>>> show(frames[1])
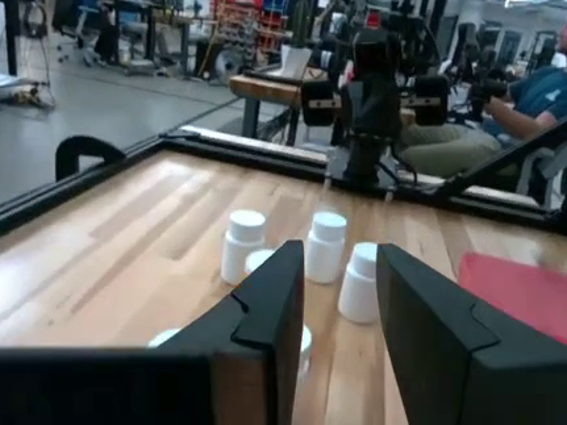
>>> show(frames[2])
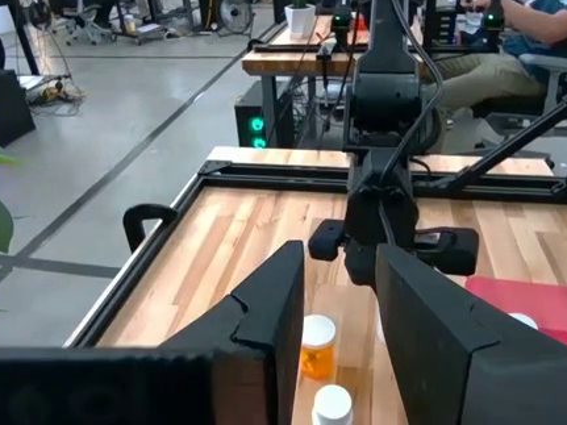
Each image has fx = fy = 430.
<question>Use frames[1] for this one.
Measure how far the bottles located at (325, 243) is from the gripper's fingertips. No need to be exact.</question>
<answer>About 0.34 meters.</answer>
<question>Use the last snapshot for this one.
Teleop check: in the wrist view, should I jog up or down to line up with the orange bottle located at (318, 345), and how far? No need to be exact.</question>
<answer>Down: 0.27 meters.</answer>
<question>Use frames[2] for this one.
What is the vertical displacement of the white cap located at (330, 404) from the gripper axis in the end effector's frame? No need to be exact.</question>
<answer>Down: 0.27 meters.</answer>
